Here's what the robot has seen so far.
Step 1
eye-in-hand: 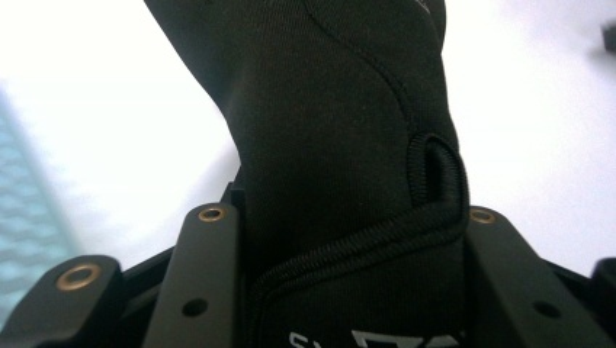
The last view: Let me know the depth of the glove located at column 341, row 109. 6.7 cm
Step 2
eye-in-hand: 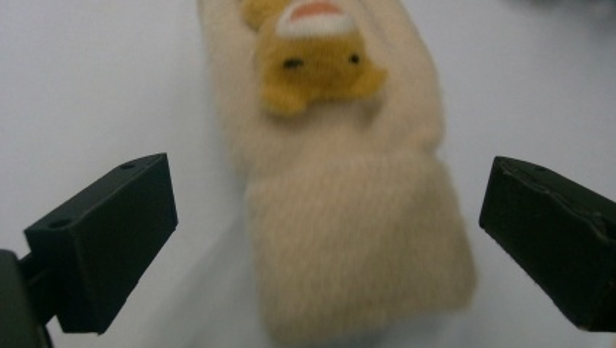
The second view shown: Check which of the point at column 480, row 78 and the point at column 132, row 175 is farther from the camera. The point at column 480, row 78
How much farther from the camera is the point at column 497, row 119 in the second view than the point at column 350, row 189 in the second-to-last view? 9.9 cm
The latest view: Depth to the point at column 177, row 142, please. 15.0 cm
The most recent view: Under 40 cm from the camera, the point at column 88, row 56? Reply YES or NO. YES
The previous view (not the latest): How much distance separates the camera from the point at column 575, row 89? 21.2 cm
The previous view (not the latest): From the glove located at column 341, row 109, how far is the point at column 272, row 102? 1.6 cm
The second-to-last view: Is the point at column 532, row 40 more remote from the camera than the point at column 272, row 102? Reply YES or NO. YES
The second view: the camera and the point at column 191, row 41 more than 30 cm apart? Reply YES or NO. NO
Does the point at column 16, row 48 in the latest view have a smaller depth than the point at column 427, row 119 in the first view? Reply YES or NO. NO
